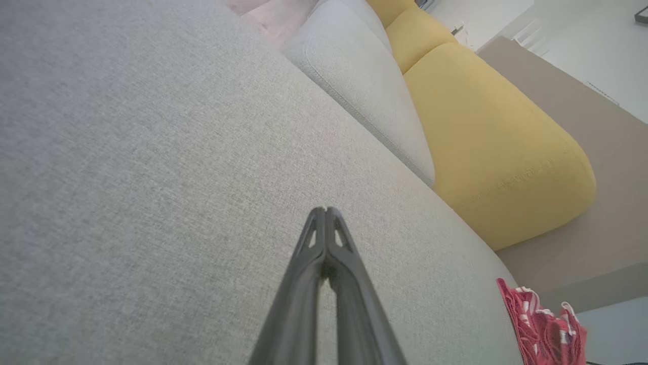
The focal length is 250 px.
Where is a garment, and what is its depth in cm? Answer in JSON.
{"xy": [541, 329], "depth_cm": 42.4}
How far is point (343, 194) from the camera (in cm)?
27.0
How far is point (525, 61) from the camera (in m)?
1.246
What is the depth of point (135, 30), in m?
0.203
